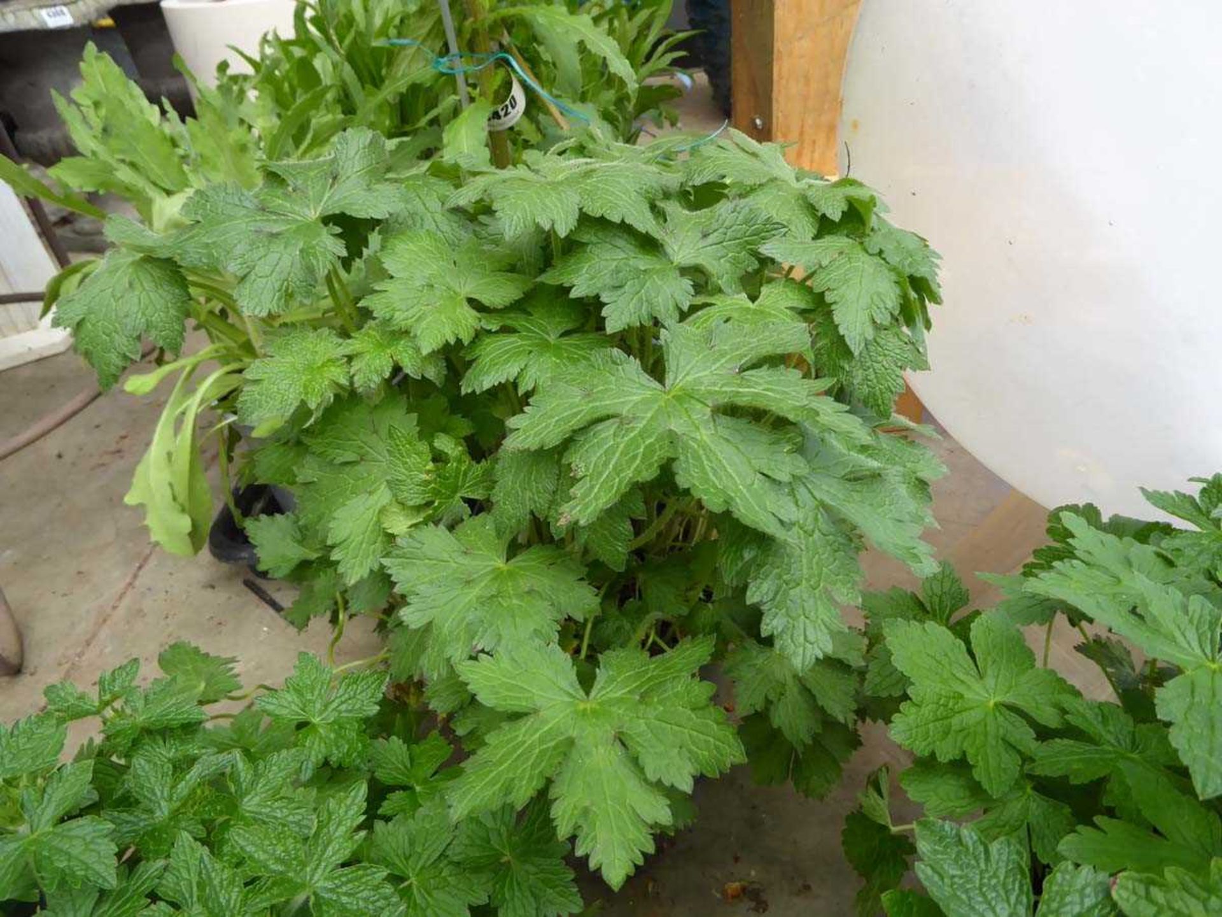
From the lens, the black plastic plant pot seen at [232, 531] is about 46 in away.
